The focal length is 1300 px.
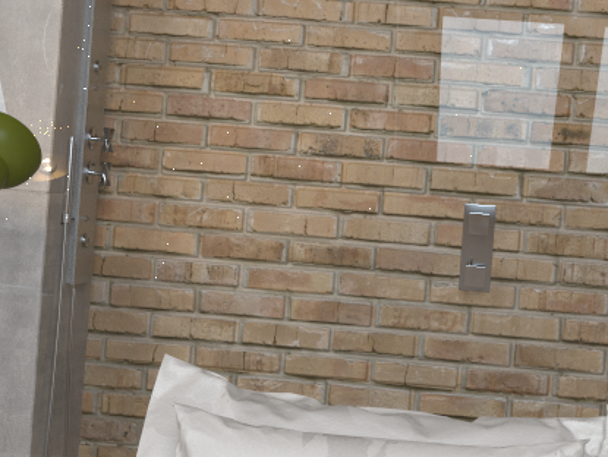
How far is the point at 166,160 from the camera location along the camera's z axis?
2.75 m

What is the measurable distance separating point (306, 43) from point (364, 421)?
2.64ft

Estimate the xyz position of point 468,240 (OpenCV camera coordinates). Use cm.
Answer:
(34, 3, 267)

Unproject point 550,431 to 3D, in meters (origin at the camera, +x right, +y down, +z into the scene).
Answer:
(0.46, 0.38, 2.42)

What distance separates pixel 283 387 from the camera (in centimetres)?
273

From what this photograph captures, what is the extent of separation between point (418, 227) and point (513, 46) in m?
0.42

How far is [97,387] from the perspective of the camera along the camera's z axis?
9.14ft

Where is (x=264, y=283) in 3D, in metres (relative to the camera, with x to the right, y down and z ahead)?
(-0.08, 0.11, 2.73)

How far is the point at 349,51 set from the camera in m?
2.69

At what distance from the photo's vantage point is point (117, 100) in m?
2.76

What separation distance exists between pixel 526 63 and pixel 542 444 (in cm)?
83

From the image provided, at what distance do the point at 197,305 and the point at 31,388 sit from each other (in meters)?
0.40

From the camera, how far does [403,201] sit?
8.80 feet

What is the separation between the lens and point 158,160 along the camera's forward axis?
275 centimetres

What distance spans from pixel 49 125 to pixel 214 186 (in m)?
0.38

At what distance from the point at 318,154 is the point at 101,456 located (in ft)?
2.56

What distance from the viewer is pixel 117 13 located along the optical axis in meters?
2.76

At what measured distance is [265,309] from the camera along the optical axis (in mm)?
2730
